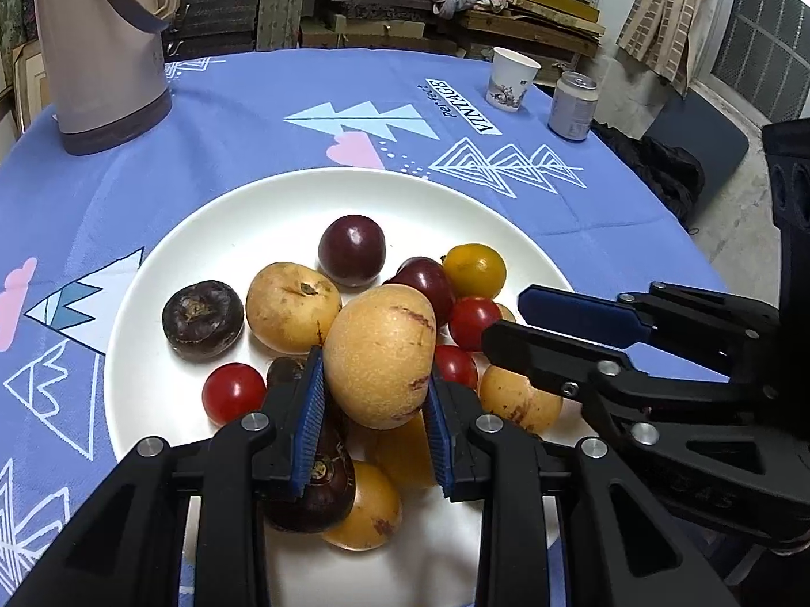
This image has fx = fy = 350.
- Which side of the paper cup located at (513,70) is the midpoint between the red tomato located at (235,387) and the paper cup located at (513,70), right or left?
(a) left
(b) right
- (a) left
- If air were blown at the red tomato located at (235,387) from the outside inward toward the photo's middle, which way would the red tomato located at (235,387) be pushed, left or right?
(a) right
(b) left
- (a) right
- Counting the tan speckled fruit located at (379,348) and the paper cup located at (513,70), how many lie further right in the image than the paper cup located at (513,70): none or one?
(a) one
(b) none
- (b) none
- Starting at the camera, which would the arm touch after the shorter straight move, the tan speckled fruit located at (379,348) or the red tomato located at (235,387)?
(a) the red tomato
(b) the tan speckled fruit
- (b) the tan speckled fruit
- Pulled directly away from the camera, would the tan speckled fruit located at (379,348) lead the way ahead of the paper cup located at (513,70)?
(a) yes
(b) no
- (b) no
